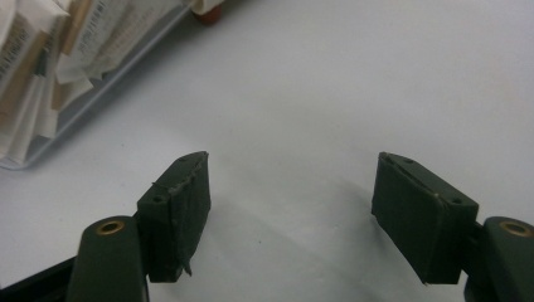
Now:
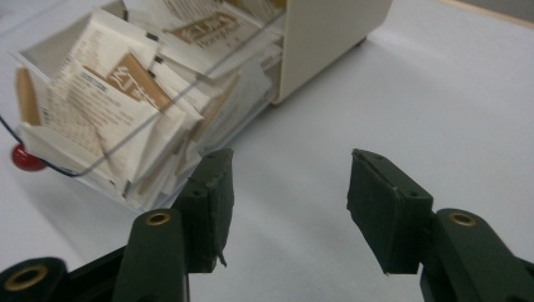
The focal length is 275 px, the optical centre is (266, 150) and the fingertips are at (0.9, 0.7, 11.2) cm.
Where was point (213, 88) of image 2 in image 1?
out of view
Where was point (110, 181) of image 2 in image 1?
out of view
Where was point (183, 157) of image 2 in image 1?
[55, 81]
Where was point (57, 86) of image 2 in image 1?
out of view
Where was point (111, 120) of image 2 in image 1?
out of view
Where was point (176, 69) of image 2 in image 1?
out of view
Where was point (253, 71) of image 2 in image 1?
out of view
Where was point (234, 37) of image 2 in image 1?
out of view
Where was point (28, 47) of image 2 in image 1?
out of view
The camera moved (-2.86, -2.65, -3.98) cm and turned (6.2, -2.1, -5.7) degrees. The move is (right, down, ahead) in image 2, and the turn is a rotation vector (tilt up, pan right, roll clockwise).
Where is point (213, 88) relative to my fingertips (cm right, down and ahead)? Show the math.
In image 1: out of view, so can't triangulate
Depth: about 14.9 cm
Right of the camera = (x - centre x) * depth / focal length = (213 - 266) * 14.9 / 275 = -2.9 cm
Down from the camera = (y - centre y) * depth / focal length = (88 - 150) * 14.9 / 275 = -3.4 cm
Offset = (right, down, depth) - fingertips = (-2.9, -3.4, 14.9) - (0.9, 0.7, 11.2) = (-3.8, -4.1, 3.7) cm
Between the fingers? no
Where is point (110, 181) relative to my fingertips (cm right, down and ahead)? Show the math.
In image 1: out of view, so can't triangulate
Depth: about 13.4 cm
Right of the camera = (x - centre x) * depth / focal length = (110 - 266) * 13.4 / 275 = -7.6 cm
Down from the camera = (y - centre y) * depth / focal length = (181 - 150) * 13.4 / 275 = 1.5 cm
Offset = (right, down, depth) - fingertips = (-7.6, 1.5, 13.4) - (0.9, 0.7, 11.2) = (-8.5, 0.8, 2.2) cm
Between the fingers? no
